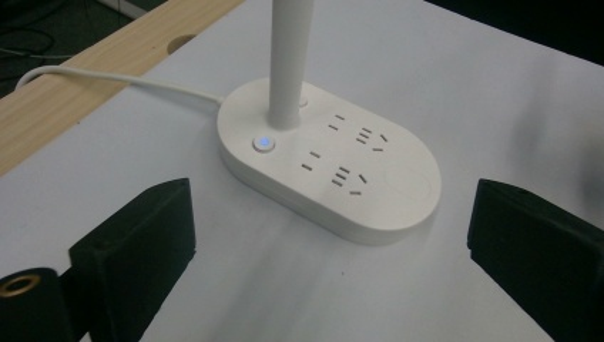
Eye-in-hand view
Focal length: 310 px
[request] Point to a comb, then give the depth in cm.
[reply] I don't see any comb in this image.
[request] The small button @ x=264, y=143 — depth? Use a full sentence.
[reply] The distance from the camera to the small button @ x=264, y=143 is 22.5 centimeters.
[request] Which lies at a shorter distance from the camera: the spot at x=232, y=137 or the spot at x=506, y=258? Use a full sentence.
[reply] Looking at the spot at x=232, y=137 and the spot at x=506, y=258, the camera sits closer to the spot at x=506, y=258.
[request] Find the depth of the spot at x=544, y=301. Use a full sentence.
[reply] The distance between the lens and the spot at x=544, y=301 is 7.1 centimeters.
